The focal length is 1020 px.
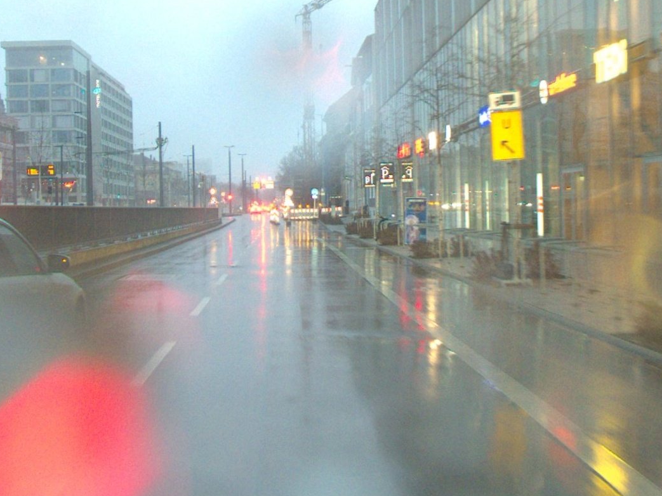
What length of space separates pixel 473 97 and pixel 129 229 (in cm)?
1564

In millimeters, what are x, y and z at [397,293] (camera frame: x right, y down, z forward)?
(1266, 838, 19893)

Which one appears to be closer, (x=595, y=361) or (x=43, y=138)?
(x=595, y=361)

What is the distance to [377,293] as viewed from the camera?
64.5ft

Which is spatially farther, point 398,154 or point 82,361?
point 398,154

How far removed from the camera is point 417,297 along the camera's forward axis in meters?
19.8

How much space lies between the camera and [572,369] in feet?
63.7

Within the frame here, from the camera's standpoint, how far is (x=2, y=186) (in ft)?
159

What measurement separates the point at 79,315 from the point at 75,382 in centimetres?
59

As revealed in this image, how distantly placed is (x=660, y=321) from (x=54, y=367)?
701cm

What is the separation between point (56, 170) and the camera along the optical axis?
2352 inches

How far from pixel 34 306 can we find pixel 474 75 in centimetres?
1365

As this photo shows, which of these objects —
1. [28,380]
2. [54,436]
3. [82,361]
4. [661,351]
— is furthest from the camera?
[661,351]

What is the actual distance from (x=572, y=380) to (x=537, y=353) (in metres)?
0.80

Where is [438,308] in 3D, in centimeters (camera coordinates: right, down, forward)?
(206, 110, 1984)

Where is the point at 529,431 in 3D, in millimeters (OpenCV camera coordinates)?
(3777, 3326, 19820)

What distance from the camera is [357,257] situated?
19.9 meters

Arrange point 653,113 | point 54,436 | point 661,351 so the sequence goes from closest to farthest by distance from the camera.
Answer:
point 54,436 < point 661,351 < point 653,113

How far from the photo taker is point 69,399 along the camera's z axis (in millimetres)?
7742

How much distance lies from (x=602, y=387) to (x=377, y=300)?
443 centimetres

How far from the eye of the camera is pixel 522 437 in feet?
65.0

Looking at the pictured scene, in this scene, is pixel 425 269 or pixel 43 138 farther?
pixel 43 138

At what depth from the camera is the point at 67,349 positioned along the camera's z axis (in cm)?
837
